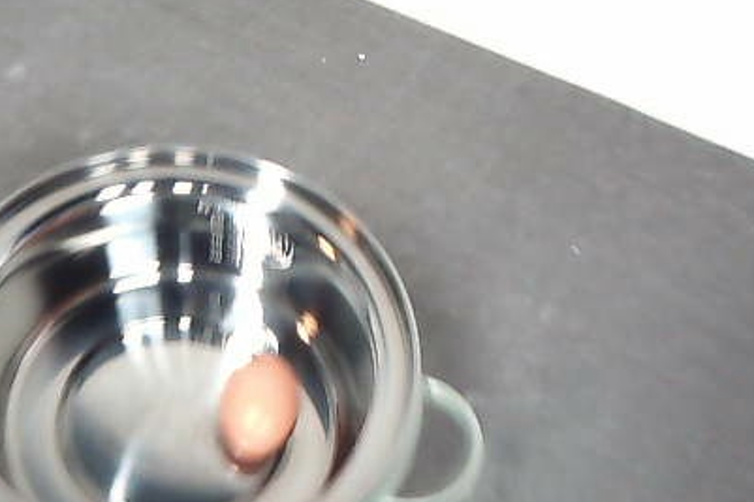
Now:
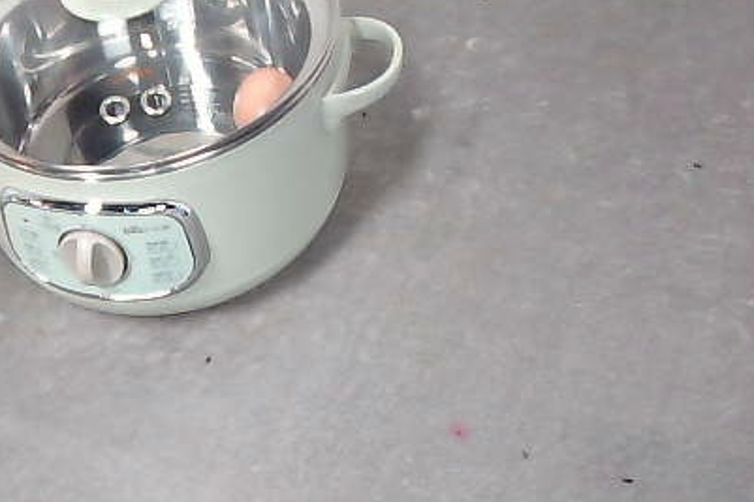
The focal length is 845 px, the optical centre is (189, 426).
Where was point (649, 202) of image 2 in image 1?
out of view
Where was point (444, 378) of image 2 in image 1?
out of view
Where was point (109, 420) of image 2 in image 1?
out of view
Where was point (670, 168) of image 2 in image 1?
out of view
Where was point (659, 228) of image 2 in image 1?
out of view
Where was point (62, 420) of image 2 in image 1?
out of view
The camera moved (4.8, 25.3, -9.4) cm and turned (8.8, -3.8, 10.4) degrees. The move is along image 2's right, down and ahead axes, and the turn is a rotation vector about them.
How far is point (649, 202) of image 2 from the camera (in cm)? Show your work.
Same point in image 1: out of view, so can't triangulate
Estimated depth ≈ 54.2 cm
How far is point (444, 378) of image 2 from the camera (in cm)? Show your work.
Same point in image 1: out of view, so can't triangulate
Estimated depth ≈ 50.2 cm
